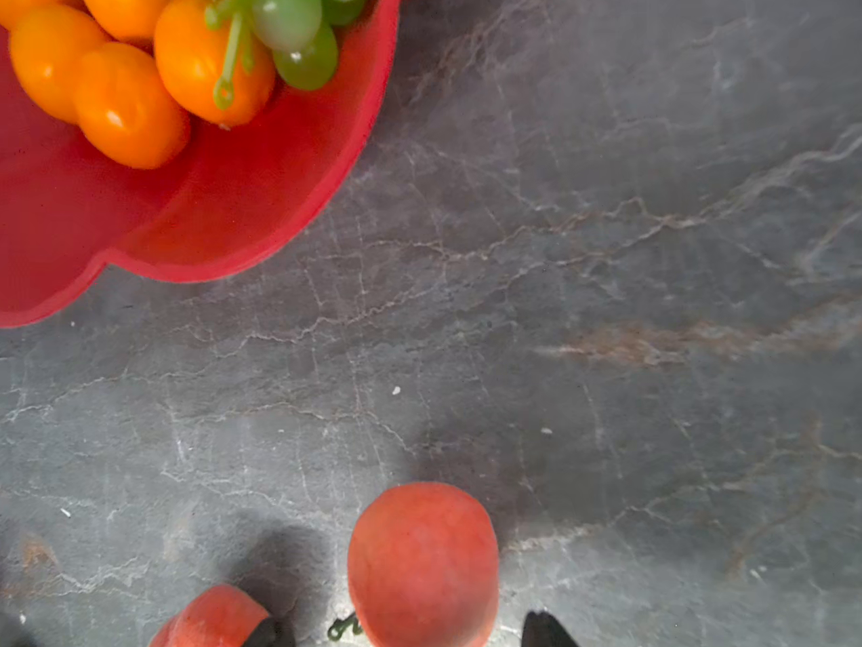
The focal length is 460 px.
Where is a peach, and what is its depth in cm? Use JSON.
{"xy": [423, 575], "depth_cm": 10.5}
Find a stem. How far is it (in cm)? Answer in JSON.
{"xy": [342, 626], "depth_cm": 15.2}
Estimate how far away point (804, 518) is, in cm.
11.5
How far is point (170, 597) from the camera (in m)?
0.17
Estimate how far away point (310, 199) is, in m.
0.09
